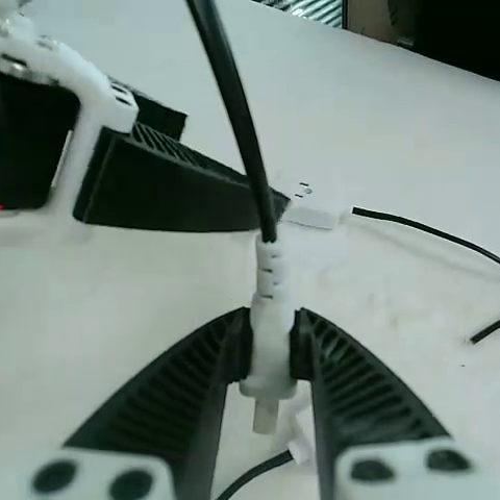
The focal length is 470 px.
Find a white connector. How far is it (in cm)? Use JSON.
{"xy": [269, 382], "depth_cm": 13.1}
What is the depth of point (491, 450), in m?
0.23
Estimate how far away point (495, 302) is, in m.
0.28
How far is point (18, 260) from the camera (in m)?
0.31
